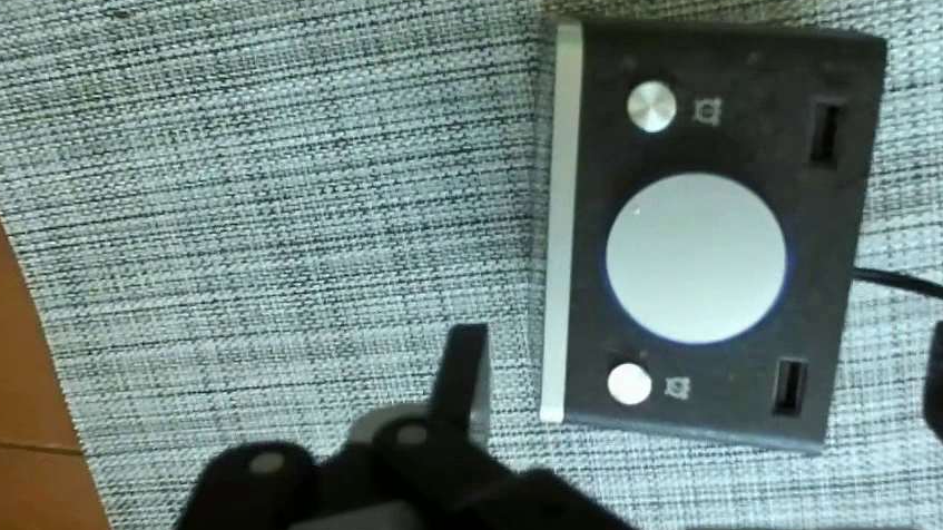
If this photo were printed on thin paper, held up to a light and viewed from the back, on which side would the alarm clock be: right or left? Left.
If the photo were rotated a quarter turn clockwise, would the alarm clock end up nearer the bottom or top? Bottom.
